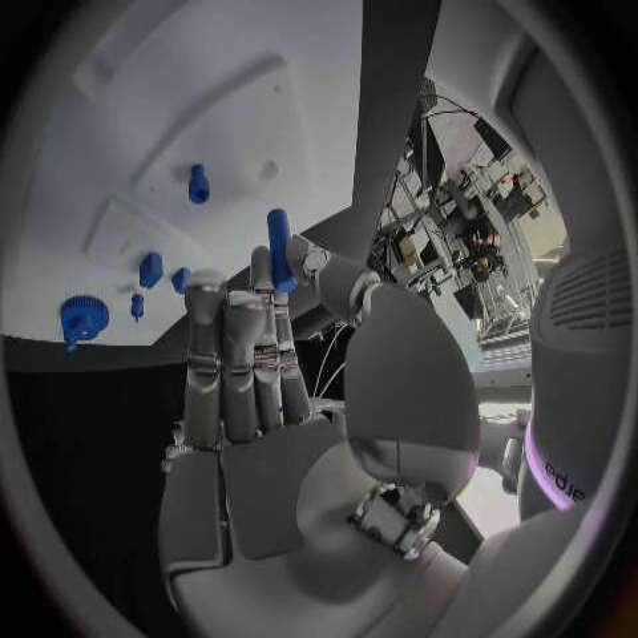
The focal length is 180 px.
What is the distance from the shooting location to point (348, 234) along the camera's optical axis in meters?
0.28

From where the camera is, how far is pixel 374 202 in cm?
23.0

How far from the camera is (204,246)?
14.9cm

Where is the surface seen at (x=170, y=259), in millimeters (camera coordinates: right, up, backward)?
(-135, 44, -133)

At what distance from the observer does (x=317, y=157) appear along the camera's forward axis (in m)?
0.13

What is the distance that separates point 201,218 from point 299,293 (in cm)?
31.1

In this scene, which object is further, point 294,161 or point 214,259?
point 214,259

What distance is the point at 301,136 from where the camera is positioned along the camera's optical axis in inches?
4.12

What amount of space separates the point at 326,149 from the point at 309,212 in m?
0.07

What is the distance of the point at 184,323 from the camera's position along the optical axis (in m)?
0.26

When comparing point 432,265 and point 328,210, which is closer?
point 328,210

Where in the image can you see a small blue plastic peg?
(281,249)

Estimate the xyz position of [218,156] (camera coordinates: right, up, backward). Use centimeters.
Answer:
(-6.1, 8.2, -8.6)

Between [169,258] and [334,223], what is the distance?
20.3 cm

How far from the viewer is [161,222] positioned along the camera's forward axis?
10.0 centimetres

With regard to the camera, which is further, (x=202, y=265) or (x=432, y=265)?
(x=432, y=265)

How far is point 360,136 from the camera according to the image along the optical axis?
4.92 inches

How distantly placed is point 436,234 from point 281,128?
2780 mm
